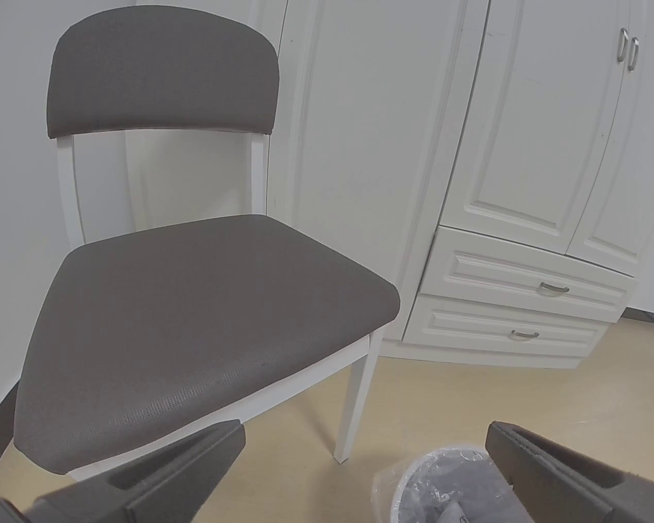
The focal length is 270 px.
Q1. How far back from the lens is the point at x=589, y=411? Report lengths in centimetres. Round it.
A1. roughly 54 cm

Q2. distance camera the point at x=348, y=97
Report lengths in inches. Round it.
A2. roughly 20 in

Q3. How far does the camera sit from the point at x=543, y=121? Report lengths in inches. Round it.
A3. roughly 18 in

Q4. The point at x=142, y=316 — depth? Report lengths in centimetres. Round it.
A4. roughly 21 cm

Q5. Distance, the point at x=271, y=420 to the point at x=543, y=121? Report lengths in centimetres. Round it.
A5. roughly 94 cm

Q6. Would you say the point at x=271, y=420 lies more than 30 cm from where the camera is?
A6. yes

